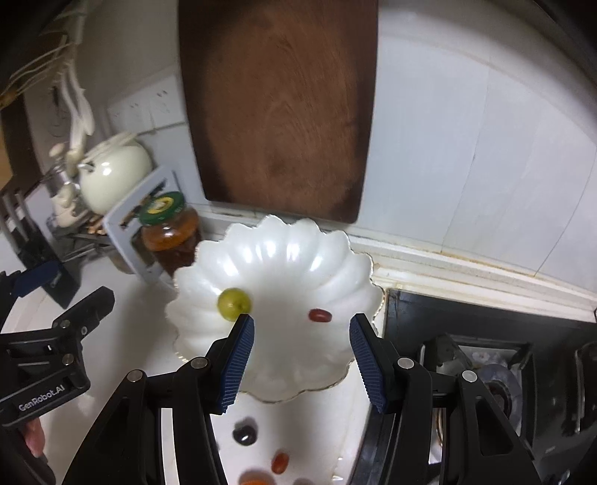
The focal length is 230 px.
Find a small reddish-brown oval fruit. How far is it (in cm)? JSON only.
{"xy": [316, 313], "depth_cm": 30.6}
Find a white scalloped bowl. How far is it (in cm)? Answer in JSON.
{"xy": [297, 268], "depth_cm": 37.7}
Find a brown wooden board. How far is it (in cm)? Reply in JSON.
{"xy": [278, 78], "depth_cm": 20.7}
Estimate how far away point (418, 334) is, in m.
0.291
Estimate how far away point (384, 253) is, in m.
0.369
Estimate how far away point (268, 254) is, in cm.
38.1
